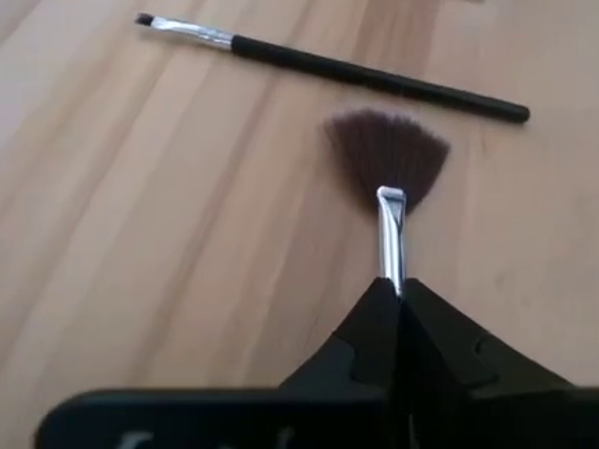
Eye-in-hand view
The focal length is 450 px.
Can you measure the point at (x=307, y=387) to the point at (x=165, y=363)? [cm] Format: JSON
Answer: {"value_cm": 5.1}
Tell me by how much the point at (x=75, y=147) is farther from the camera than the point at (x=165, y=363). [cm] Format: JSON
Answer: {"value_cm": 2.9}
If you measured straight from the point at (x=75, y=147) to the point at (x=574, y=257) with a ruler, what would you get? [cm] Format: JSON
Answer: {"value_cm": 13.8}
